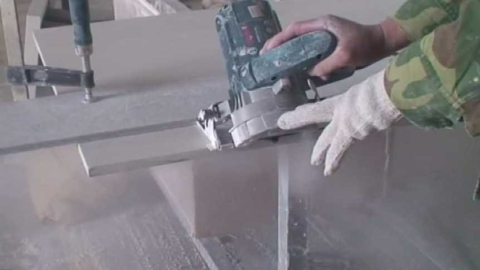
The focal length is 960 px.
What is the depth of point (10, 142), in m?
1.49
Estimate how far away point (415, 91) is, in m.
1.31
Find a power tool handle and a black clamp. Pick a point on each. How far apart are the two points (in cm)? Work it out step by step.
Power tool handle: pixel (292, 60), depth: about 144.8 cm
Black clamp: pixel (49, 77), depth: about 158.3 cm
Gap in the image plane: about 39.2 cm
Depth gap = 158.3 - 144.8 = 13.5 cm
Total distance = sqrt(gap in the image plane^2 + depth gap^2) = sqrt(39.2^2 + 13.5^2) = 41.5 cm
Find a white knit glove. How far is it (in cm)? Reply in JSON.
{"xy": [344, 119], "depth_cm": 136.5}
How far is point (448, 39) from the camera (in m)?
1.30
